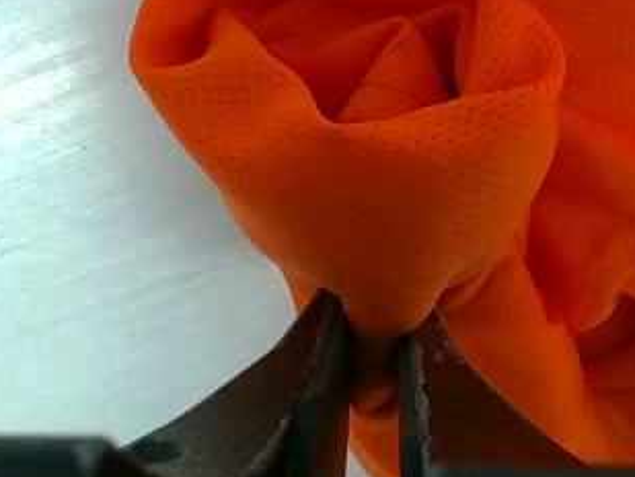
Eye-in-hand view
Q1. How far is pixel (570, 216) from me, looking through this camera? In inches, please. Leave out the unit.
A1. 6.1

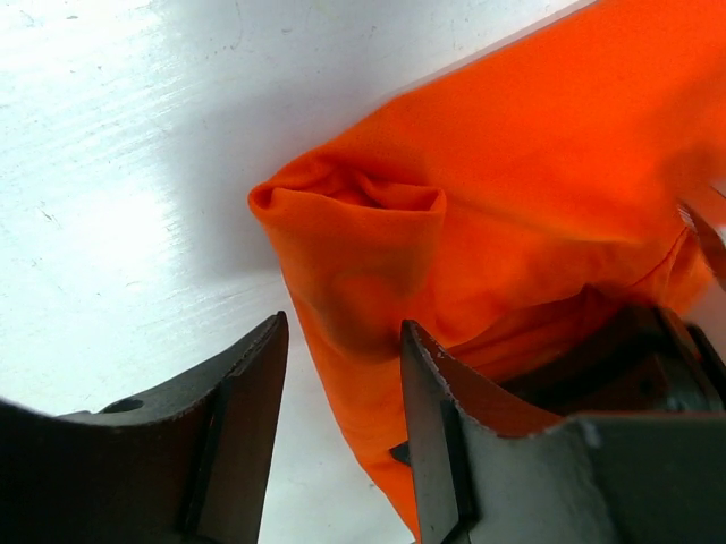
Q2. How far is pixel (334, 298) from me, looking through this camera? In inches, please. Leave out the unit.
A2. 5.9

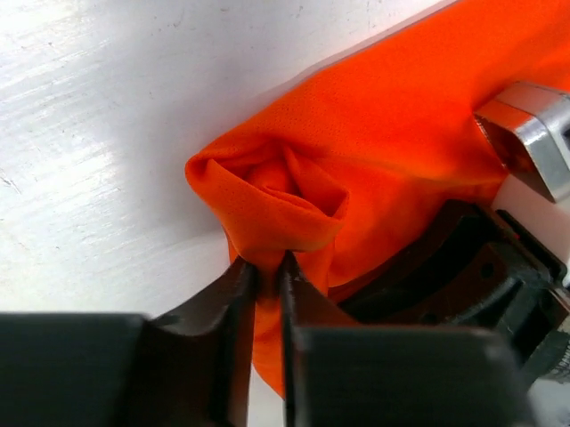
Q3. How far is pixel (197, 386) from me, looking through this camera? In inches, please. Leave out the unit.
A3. 2.5

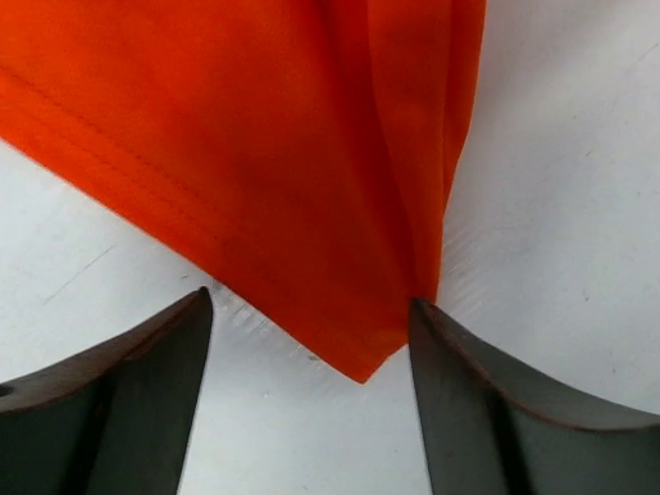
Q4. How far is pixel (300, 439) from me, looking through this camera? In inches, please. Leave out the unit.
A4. 7.3

